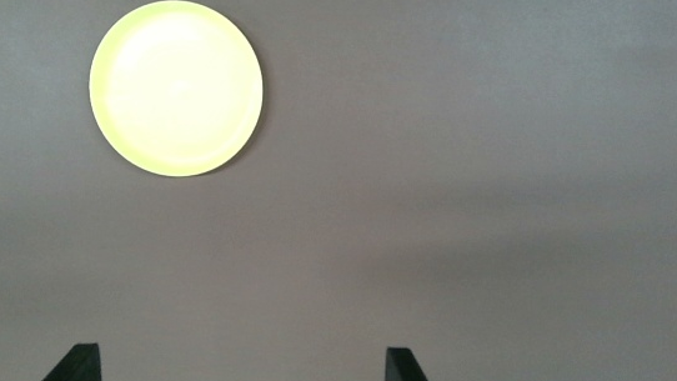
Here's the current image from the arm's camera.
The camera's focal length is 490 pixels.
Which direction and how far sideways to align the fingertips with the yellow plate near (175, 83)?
Left: 10.1 centimetres.

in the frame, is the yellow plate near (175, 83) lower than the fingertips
No.

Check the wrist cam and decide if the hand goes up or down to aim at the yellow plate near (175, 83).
Up.

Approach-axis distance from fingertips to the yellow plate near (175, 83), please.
38.5 centimetres.

